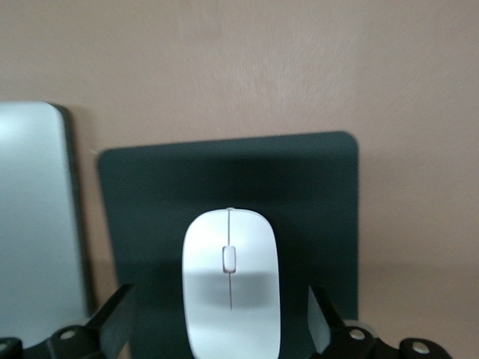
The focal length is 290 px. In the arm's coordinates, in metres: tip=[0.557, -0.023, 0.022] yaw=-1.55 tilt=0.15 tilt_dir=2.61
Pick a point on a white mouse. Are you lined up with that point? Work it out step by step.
White mouse: pixel (230, 284)
Spot straight below the gripper: (225, 283)
Offset right in the image ≈ 0.003 m
Offset up in the image ≈ -0.001 m
Image right, in the arm's axes = (cos(yaw), sin(yaw)) = (cos(-1.55), sin(-1.55)) = (0.021, -1.000)
Image up, in the arm's axes = (-sin(yaw), cos(yaw)) = (1.000, 0.021)
Move = offset right × image right + offset up × image up = 0.003 × (0.021, -1.000) + (-0.001) × (1.000, 0.021) = (-0.001, -0.003) m
Goal = tip + move = (0.557, -0.023) + (-0.001, -0.003) = (0.556, -0.026) m
Distance to move = √((-0.001)² + (-0.003)²) = 0.003 m
Lined up (within 0.02 m)? 0.003 < 0.02, so yes
